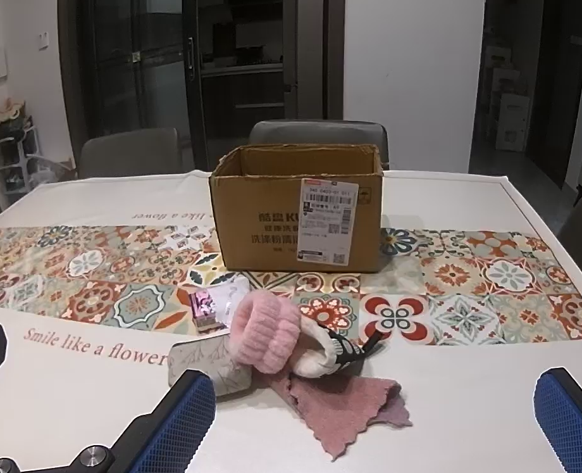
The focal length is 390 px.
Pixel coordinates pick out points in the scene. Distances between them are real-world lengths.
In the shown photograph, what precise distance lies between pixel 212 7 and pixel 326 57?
2.673 metres

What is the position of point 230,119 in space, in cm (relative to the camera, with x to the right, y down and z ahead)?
(-63.7, -115.7, 377.9)

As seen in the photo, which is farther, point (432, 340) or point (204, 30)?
point (204, 30)

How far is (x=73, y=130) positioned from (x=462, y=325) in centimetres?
228.2

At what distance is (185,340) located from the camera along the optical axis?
0.470 m

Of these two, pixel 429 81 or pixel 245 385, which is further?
pixel 429 81

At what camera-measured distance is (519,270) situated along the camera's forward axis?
0.531 metres

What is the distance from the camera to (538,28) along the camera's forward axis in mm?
2779

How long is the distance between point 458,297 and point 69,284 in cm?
63.3

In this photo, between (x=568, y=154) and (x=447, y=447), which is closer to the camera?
(x=447, y=447)

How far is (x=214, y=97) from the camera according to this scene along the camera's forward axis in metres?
3.708

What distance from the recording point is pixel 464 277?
528 mm

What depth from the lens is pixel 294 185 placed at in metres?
0.508

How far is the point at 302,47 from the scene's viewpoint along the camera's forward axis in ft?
5.702

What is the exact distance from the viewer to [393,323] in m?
0.462

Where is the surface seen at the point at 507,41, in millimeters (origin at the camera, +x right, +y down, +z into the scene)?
(2115, -2085, 3216)

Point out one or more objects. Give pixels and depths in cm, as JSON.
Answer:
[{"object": "box", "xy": [299, 218], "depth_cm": 53.0}, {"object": "cloth", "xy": [356, 408], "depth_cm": 35.0}]

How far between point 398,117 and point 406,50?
0.306 metres
